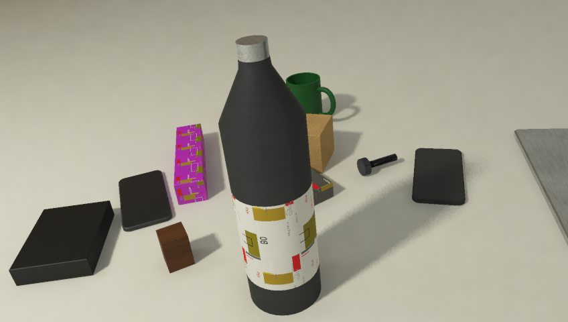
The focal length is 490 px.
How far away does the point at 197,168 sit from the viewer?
31.57 inches

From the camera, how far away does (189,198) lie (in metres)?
0.781

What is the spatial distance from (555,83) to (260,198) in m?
0.838

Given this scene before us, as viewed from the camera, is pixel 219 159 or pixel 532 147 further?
pixel 219 159

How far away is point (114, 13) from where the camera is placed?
2113 mm

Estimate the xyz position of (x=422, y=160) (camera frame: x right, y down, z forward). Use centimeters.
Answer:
(22.9, -0.1, 80.9)

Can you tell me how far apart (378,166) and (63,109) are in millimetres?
811

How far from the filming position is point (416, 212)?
70.5 centimetres

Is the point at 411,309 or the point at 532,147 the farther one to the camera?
the point at 532,147

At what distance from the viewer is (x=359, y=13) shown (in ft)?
5.557

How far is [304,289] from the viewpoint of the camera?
0.555 metres

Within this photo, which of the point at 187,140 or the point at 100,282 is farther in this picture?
the point at 187,140

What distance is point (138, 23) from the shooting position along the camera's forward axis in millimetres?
1904

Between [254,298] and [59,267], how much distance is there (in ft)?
0.896

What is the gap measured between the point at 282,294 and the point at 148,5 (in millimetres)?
1942

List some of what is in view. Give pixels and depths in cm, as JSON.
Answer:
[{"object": "phone", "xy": [439, 177], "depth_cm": 76.2}, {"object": "bolt", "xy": [368, 166], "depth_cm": 78.7}, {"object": "box", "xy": [190, 165], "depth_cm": 81.4}]

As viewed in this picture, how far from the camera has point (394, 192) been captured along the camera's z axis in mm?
755

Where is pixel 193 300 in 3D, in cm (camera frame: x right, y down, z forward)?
(-11.2, 17.1, 60.2)
